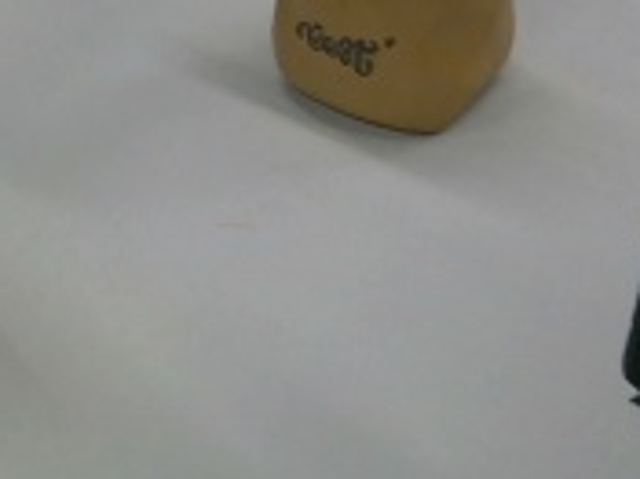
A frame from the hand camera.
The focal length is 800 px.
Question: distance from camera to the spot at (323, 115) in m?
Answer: 0.297 m.

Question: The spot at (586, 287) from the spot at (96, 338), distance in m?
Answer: 0.139 m.

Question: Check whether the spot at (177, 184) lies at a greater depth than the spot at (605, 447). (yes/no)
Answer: Yes.

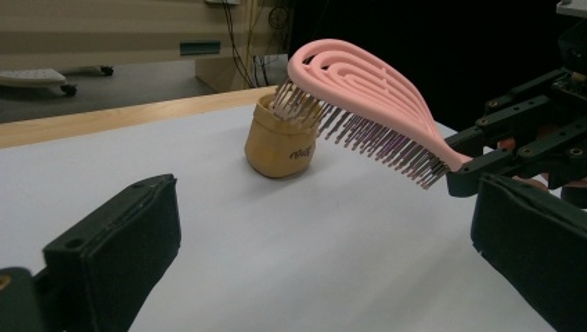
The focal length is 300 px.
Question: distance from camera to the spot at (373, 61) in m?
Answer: 0.185 m.

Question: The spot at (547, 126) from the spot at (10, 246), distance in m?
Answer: 0.407 m.

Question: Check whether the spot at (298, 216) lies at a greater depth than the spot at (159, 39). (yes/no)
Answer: No.

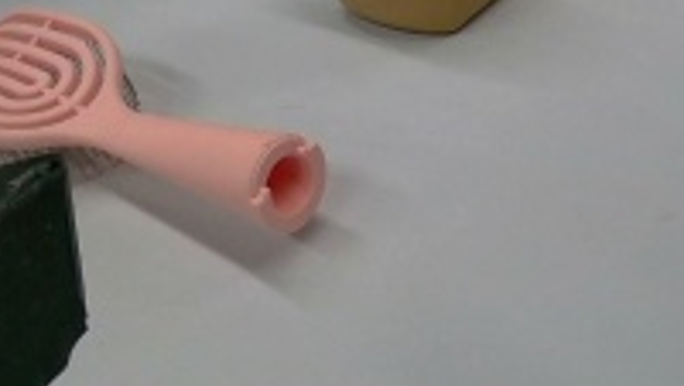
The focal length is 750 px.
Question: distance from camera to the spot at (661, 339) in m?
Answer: 0.187 m.

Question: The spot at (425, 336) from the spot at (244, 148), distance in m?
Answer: 0.076 m.

